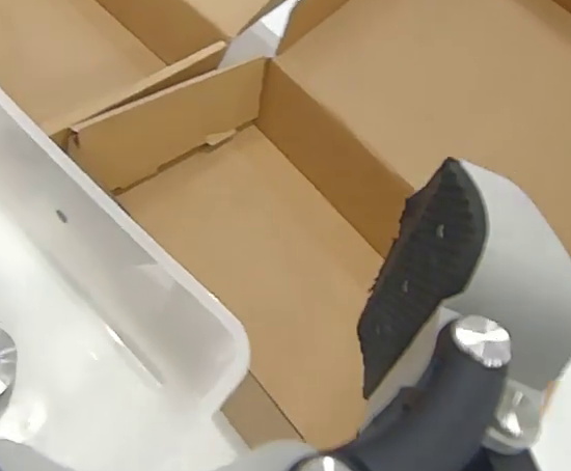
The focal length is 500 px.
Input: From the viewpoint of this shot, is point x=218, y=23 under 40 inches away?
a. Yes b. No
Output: a.
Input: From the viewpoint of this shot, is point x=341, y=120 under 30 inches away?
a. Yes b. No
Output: a.
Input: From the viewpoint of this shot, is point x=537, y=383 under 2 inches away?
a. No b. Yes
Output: a.
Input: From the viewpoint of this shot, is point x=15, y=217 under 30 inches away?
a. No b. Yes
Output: b.
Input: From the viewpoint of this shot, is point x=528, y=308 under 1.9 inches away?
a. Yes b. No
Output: b.
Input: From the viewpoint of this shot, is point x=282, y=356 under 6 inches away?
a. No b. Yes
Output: a.
